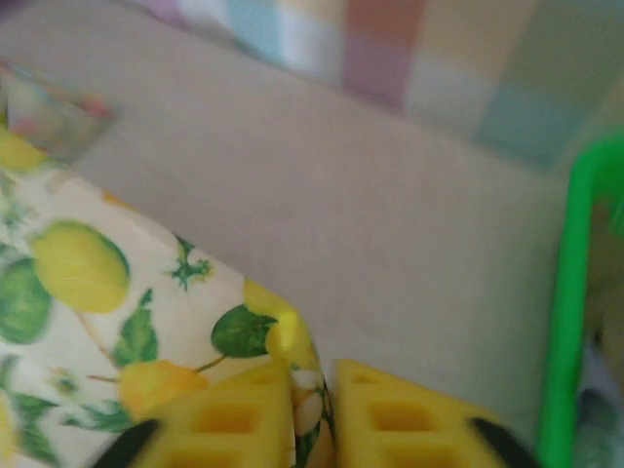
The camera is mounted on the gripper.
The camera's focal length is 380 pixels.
Does pixel (305, 162) or pixel (358, 295) sit farther from the camera? Answer in a sentence. Answer: Pixel (305, 162) is deeper.
